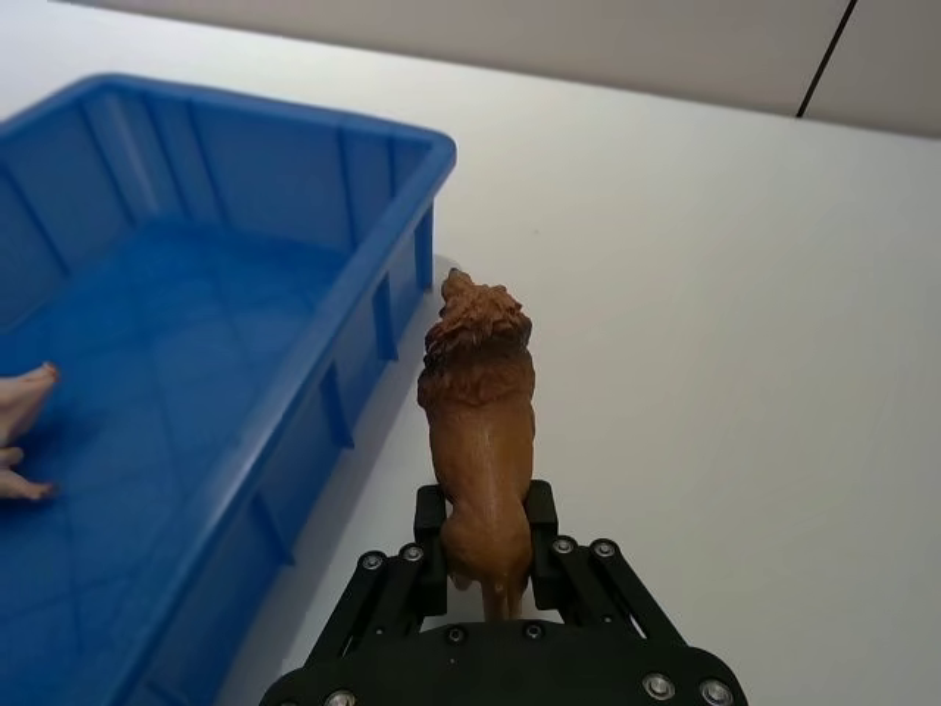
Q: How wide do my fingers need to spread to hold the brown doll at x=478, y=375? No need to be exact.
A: 3 cm.
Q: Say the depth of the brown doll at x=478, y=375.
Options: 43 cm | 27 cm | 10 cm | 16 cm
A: 16 cm
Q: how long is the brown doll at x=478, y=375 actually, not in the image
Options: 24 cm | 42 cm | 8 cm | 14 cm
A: 8 cm
